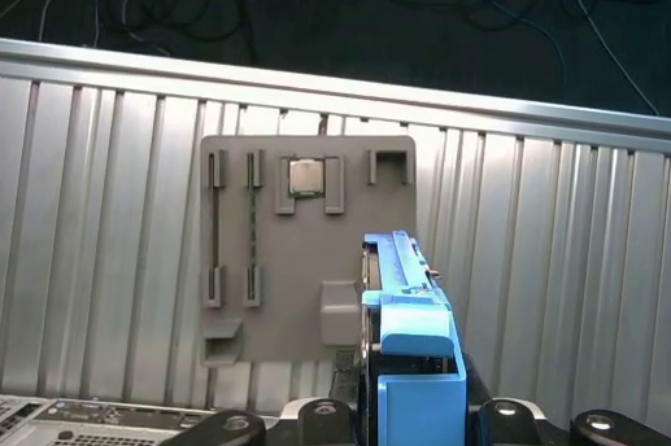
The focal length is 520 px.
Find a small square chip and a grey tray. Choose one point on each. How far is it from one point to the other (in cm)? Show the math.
Small square chip: at (306, 175), depth ≈ 48.9 cm
Grey tray: at (262, 310), depth ≈ 49.1 cm
Gap in the image plane ≈ 13.6 cm
Depth gap = 49.1 − 48.9 = 0.2 cm
Distance = √(gap in the image plane² + depth gap²) = √(13.6² + 0.2²) = 13.6 cm
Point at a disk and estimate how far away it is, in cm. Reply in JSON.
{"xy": [412, 371], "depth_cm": 12.4}
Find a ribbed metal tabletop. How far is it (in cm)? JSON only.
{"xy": [584, 245], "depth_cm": 52.5}
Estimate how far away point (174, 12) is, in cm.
132.8
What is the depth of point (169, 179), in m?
0.497
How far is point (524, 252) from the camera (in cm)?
52.0
